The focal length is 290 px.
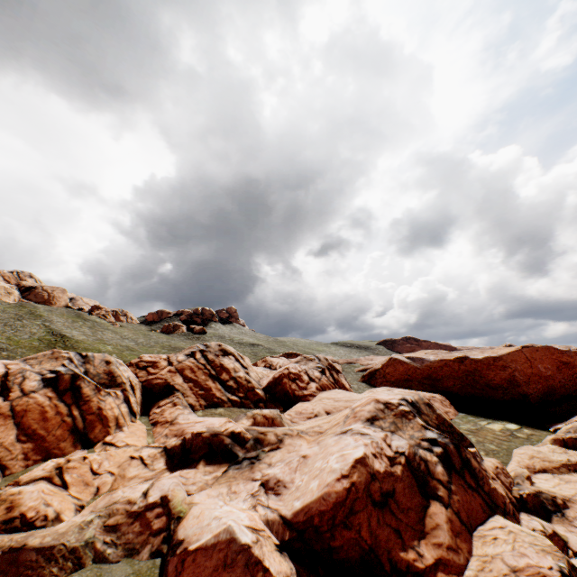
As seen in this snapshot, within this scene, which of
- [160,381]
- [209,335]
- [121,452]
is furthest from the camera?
[209,335]

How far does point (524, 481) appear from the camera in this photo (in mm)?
19078

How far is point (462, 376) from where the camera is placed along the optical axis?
154 feet

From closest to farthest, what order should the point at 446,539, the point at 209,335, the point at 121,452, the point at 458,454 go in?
1. the point at 446,539
2. the point at 458,454
3. the point at 121,452
4. the point at 209,335

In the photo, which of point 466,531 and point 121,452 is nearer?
point 466,531

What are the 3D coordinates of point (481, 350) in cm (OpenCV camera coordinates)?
(4772, 1524, 7119)

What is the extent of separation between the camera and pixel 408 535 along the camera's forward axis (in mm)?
12305

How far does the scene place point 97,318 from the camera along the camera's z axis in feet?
232

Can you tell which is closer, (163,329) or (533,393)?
(533,393)

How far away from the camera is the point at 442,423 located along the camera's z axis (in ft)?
67.0

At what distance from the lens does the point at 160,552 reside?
12984 mm

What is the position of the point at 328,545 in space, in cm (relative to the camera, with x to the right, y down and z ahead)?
(166, 1067, 1196)

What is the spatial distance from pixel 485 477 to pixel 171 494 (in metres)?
17.6

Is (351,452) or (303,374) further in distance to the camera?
(303,374)

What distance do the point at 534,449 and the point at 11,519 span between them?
34436 millimetres

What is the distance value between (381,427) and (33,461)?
73.4ft

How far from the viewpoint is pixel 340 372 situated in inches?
1795

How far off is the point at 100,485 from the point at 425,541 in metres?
17.5

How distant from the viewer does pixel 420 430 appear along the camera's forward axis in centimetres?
1748

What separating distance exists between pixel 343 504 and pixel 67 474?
15.7 meters

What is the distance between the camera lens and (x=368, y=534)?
11.8 meters

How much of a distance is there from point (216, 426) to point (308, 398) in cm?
1658

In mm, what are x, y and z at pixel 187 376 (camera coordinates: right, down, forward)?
(-11760, 10283, 33750)
